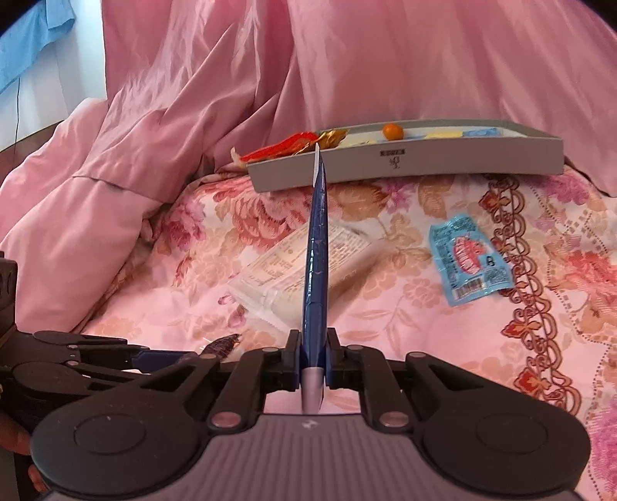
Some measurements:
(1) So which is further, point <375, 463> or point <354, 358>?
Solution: point <354, 358>
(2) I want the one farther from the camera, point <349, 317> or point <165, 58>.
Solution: point <165, 58>
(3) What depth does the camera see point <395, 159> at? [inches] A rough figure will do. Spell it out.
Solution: ten inches
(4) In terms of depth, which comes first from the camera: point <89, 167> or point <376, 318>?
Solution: point <376, 318>
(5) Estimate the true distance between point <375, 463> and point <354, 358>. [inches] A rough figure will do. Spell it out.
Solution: two inches
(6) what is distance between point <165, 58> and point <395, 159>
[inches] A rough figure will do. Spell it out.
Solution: twenty-eight inches
